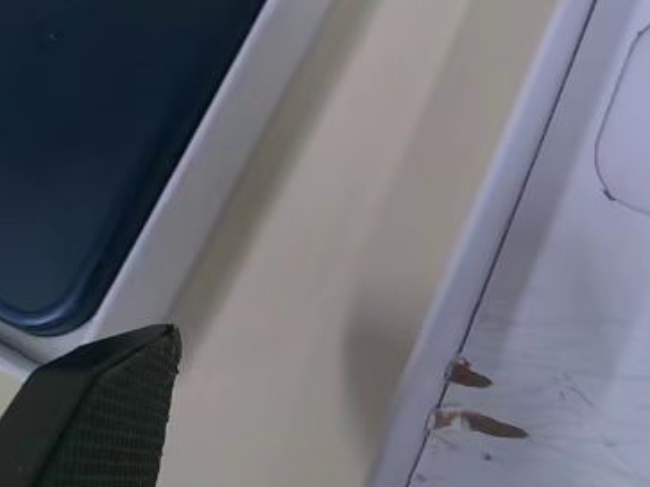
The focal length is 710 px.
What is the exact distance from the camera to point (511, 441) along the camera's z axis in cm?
11.9

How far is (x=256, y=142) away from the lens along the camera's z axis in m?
0.145

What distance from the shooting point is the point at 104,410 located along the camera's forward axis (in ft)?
0.250

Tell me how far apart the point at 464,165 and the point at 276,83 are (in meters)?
0.042

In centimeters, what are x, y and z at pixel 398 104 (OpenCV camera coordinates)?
(1.5, -2.7, 14.0)

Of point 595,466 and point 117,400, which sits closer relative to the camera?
point 117,400

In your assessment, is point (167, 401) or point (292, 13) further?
point (292, 13)

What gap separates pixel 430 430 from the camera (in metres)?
0.123

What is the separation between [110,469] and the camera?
7.6cm

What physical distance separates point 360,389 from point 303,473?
0.062 feet

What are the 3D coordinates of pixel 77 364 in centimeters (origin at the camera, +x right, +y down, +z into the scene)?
(-2.8, 1.4, 7.9)

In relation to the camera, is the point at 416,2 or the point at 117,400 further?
the point at 416,2

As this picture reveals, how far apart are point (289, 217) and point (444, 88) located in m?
0.039

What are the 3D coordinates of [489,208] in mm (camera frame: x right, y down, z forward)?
(29, -6, 123)

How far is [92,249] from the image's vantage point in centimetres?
13.3

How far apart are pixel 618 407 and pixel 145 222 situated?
9.1 centimetres

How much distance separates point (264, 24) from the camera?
0.139 m

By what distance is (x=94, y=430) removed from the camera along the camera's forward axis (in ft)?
0.240

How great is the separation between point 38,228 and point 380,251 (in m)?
0.065

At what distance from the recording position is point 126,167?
0.135 metres
